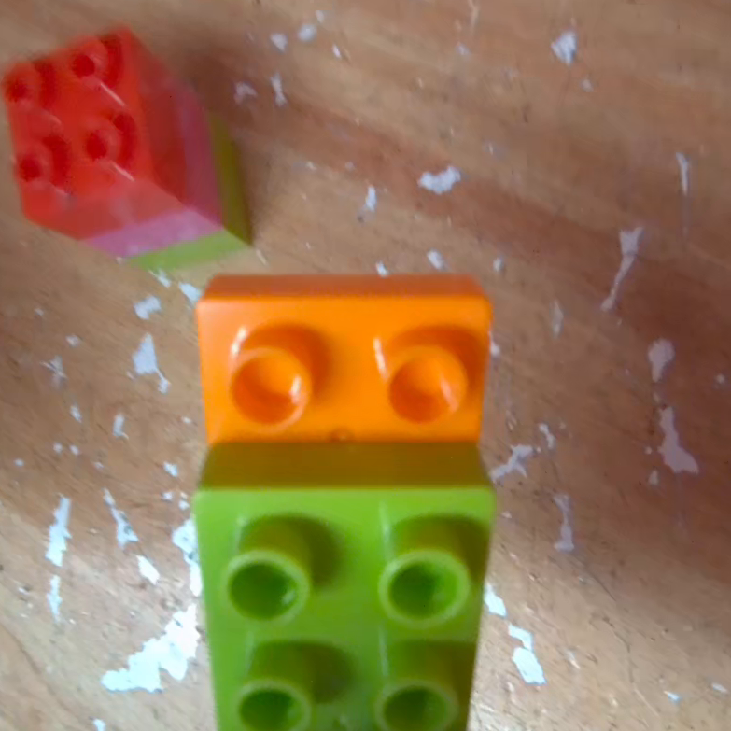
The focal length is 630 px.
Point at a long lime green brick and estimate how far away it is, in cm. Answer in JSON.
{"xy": [346, 535], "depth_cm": 7.0}
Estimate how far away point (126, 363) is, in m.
0.195
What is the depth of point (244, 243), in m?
0.181
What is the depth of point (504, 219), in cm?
17.0
